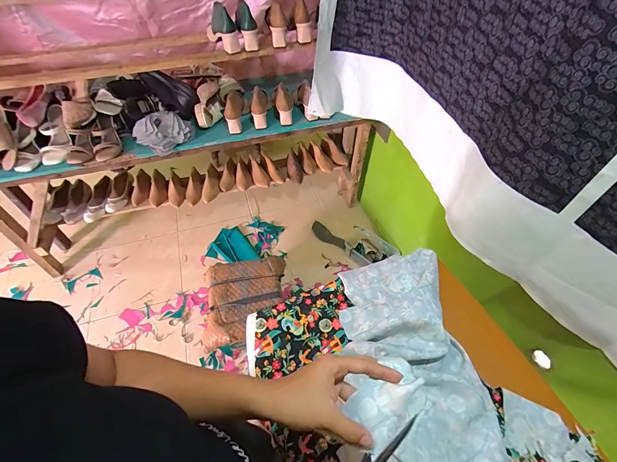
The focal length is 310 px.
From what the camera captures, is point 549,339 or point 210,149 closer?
point 549,339

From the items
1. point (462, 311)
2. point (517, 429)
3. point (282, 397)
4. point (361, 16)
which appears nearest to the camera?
point (282, 397)

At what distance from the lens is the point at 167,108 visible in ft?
3.898

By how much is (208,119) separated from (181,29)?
1.367ft

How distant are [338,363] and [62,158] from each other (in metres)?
1.273

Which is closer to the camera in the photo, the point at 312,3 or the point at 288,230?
the point at 312,3

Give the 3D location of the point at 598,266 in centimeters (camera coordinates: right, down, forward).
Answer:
(59.4, 7.3, 62.7)

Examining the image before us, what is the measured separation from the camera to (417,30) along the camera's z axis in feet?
3.281

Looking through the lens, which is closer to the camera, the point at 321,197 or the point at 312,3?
the point at 312,3

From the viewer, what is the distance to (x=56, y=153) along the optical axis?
1.096 metres

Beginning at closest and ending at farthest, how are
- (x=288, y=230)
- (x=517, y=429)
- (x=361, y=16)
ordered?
(x=517, y=429)
(x=361, y=16)
(x=288, y=230)

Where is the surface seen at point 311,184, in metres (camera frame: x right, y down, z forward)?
(0.015, -0.285, 1.870)

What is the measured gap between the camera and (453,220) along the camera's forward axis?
0.889 m

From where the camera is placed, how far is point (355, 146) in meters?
1.509

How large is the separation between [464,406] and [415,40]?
105.6cm

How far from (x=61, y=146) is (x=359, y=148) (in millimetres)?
1200

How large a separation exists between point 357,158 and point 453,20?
29.64 inches

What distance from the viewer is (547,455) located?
502mm

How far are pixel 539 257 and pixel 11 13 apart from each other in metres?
1.756

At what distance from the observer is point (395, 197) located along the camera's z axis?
5.117ft

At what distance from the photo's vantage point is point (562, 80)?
1.800ft

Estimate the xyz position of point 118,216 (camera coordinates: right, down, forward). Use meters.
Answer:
(-1.071, -0.080, 1.722)

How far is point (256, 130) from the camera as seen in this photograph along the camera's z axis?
1.207 meters
